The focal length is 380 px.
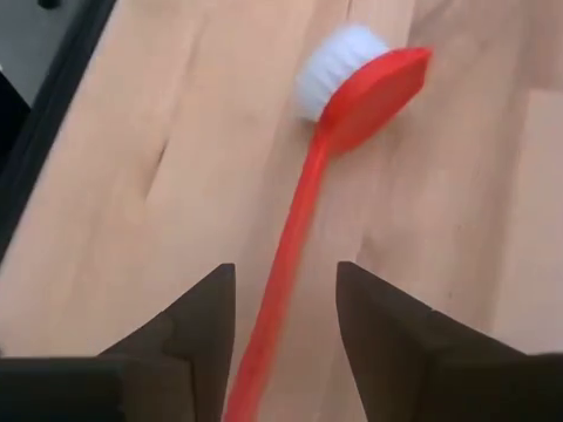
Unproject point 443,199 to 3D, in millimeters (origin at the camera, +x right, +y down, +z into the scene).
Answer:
(64, -4, 155)

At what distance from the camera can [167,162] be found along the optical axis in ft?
0.548

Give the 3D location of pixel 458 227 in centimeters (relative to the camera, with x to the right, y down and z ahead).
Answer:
(6.8, 0.7, 15.2)

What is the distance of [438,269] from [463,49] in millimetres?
98

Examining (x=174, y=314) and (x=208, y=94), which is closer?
(x=174, y=314)

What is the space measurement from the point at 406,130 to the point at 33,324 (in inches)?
6.97

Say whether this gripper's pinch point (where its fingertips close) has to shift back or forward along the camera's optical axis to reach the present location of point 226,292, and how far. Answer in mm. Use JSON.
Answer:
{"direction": "back", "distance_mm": 25}

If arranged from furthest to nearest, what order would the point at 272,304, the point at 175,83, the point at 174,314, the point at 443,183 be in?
the point at 175,83
the point at 443,183
the point at 272,304
the point at 174,314

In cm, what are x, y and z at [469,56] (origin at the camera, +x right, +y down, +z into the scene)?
(8.1, -6.7, 17.1)

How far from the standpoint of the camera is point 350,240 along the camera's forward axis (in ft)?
0.502

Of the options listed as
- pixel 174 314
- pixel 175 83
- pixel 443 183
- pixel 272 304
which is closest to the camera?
pixel 174 314

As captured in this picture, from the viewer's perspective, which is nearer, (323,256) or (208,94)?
(323,256)

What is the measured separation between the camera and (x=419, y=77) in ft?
0.479

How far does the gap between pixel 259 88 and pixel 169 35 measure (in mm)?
57

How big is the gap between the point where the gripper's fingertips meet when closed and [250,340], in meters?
0.042

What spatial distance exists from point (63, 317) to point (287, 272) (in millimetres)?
97

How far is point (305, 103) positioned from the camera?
14.5 centimetres

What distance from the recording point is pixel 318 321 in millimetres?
145

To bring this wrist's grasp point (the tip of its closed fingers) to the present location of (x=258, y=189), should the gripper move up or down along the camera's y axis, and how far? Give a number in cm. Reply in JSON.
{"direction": "up", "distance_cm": 2.8}

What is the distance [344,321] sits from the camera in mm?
98

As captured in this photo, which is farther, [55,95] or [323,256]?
[55,95]

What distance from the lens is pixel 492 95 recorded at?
0.544ft

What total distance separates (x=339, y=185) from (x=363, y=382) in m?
0.087

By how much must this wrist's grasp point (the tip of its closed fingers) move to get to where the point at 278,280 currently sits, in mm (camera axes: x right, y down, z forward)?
(-3, 6, 28)

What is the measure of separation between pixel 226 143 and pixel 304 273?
66mm

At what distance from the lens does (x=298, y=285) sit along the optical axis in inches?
5.88

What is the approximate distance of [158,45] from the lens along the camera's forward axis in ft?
0.606
